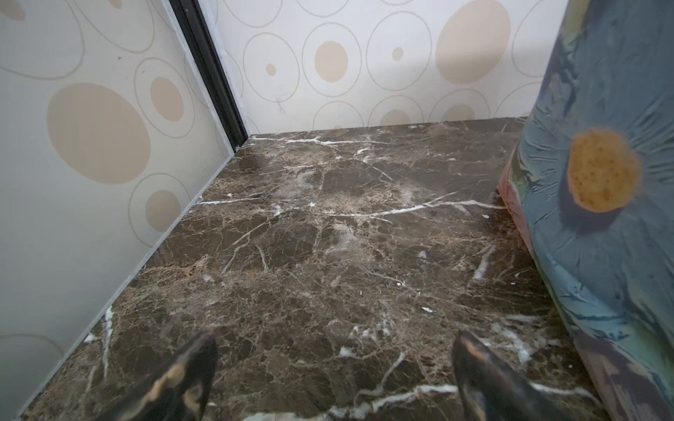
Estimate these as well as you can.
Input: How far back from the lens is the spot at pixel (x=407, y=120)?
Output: 44.8cm.
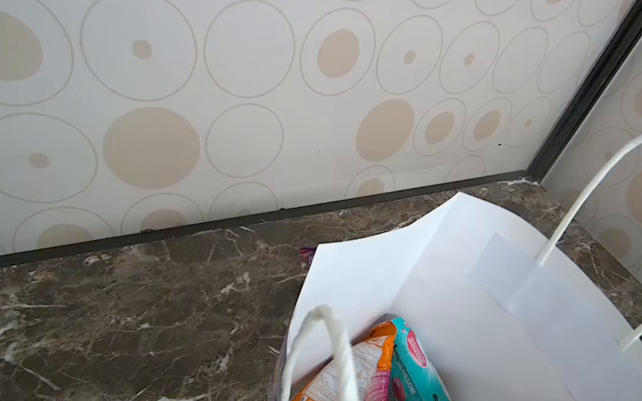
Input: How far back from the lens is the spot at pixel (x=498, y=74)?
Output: 66.3cm.
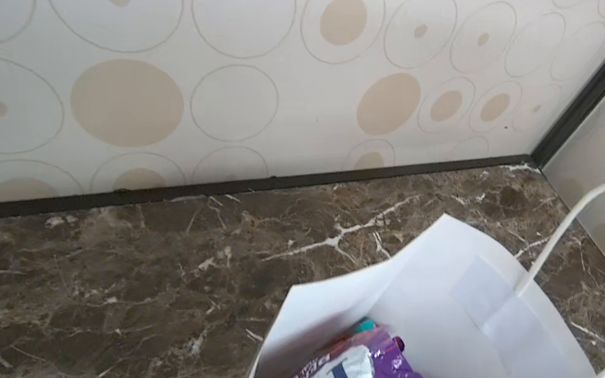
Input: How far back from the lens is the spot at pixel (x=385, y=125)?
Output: 64.1cm.
